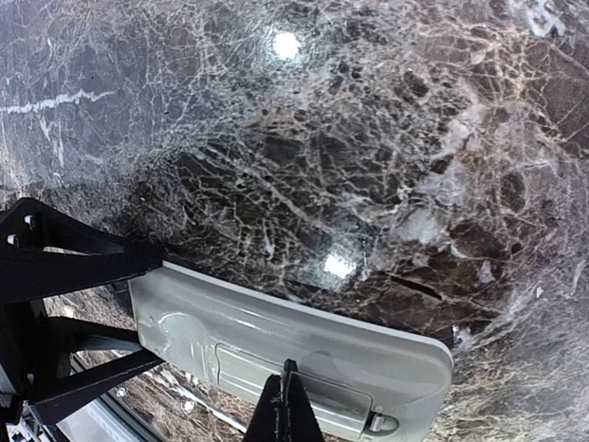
What's farther from the viewpoint: the spot at pixel (138, 54) or the spot at pixel (46, 266)? spot at pixel (138, 54)
i need the depth for the spot at pixel (321, 392)
In centimetres, please. 9.2
Of the spot at pixel (146, 286) and the spot at pixel (345, 64), is the latter farther from the camera? No
what is distance of the spot at pixel (374, 288) to the camera
In centimetres, please. 9.9
